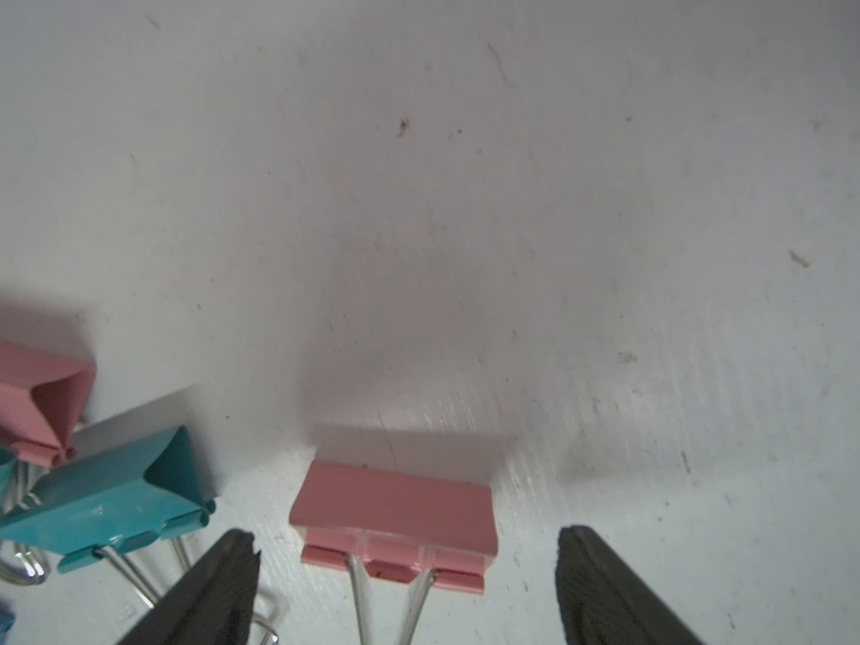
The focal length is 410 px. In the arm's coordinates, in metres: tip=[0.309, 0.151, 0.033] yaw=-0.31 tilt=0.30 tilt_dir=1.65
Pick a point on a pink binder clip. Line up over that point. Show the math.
Pink binder clip: pixel (411, 526)
Going straight down, the gripper lands at: (396, 536)
Gap right in the picture ≈ 0.003 m
Gap up in the picture ≈ 0.001 m
Picture right, in the arm's axes = (cos(yaw), sin(yaw)) = (cos(-0.31), sin(-0.31)) = (0.952, -0.305)
Picture up, in the arm's axes = (-sin(yaw), cos(yaw)) = (0.305, 0.952)
Move = gap right × picture right + gap up × picture up = 0.003 × (0.952, -0.305) + 0.001 × (0.305, 0.952) = (0.003, 0.000) m
Goal = tip + move = (0.309, 0.151) + (0.003, 0.000) = (0.312, 0.151) m
Length of the move = √(0.003² + 0.000²) = 0.003 m
Lined up already (within 0.02 m)? 0.003 < 0.02, so yes
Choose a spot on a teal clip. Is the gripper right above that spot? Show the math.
Teal clip: pixel (121, 498)
Going straight down, the gripper lands at: (396, 536)
Gap right in the picture ≈ -0.072 m
Gap up in the picture ≈ 0.001 m
Picture right, in the arm's axes = (cos(yaw), sin(yaw)) = (cos(-0.31), sin(-0.31)) = (0.952, -0.305)
Picture up, in the arm's axes = (-sin(yaw), cos(yaw)) = (0.305, 0.952)
Move = gap right × picture right + gap up × picture up = -0.072 × (0.952, -0.305) + 0.001 × (0.305, 0.952) = (-0.068, 0.023) m
Goal = tip + move = (0.309, 0.151) + (-0.068, 0.023) = (0.241, 0.174) m
Length of the move = √((-0.068)² + 0.023²) = 0.072 m
Lined up (within 0.02 m)? 0.072 ≥ 0.02, so no
